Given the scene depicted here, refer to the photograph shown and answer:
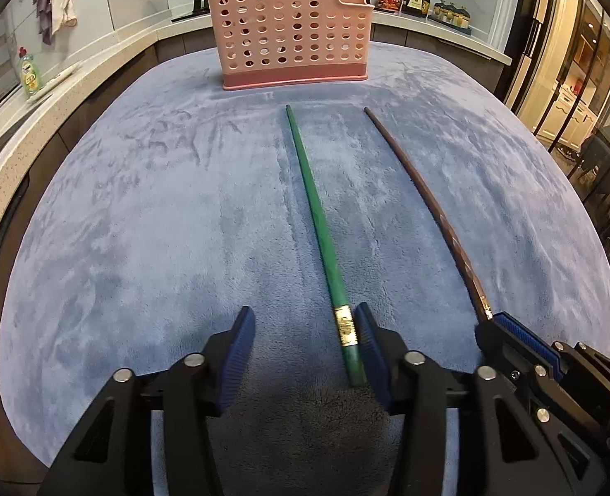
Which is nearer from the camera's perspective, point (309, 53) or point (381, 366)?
point (381, 366)

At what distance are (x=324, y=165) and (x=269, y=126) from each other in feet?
0.237

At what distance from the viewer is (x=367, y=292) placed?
12.8 cm

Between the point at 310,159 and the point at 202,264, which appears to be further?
the point at 310,159

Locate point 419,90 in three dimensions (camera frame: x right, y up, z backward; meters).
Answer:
(0.151, 0.205, -0.261)

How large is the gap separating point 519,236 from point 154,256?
25.9cm

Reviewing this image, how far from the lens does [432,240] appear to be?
145 mm

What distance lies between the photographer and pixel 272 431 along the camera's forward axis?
9.3 centimetres

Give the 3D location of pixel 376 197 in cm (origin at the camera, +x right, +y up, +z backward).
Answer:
(4.8, 3.3, -16.2)

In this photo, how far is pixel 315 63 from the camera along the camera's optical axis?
0.792 feet

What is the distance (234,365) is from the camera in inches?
3.34

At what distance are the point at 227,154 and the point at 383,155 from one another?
0.404 feet

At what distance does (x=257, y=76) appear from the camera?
0.247 meters

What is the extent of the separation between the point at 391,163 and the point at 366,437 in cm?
18.0

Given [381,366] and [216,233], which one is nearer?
[381,366]

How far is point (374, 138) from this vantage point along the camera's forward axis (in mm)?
197

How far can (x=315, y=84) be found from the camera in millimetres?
255

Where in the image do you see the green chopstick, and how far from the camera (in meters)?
(319, 228), 0.146 meters

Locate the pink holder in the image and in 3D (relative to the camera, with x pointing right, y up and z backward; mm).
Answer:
[290, 29], at (-15, 234, -199)
